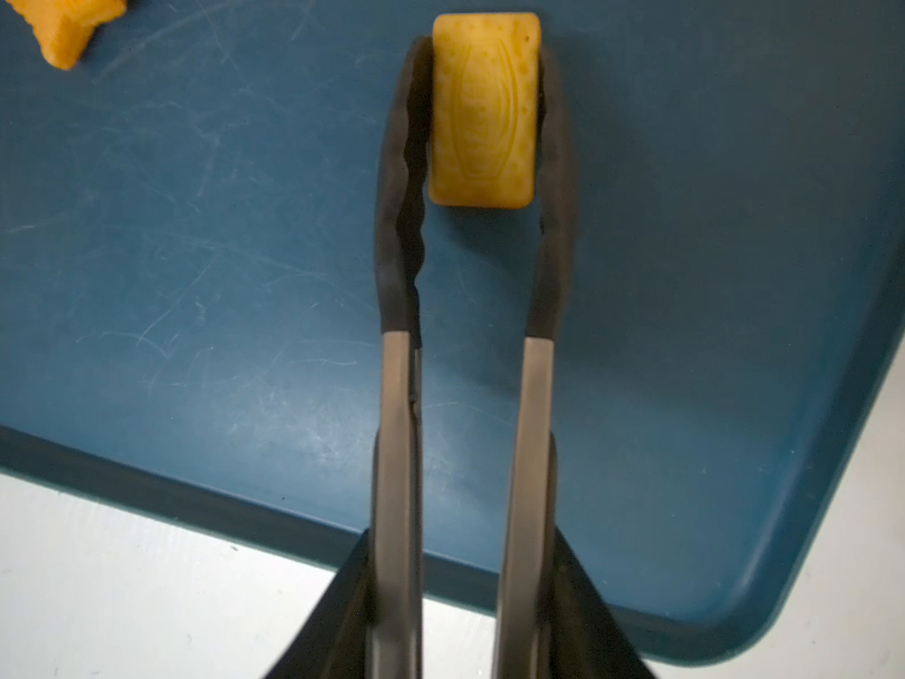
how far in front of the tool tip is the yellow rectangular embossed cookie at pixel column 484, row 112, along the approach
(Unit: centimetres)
7.4 cm more.

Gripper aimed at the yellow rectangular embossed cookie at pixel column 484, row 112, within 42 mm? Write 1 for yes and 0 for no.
0

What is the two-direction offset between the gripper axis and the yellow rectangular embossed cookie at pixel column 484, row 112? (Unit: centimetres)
The gripper should go 0.9 cm to the right and 9.2 cm up.

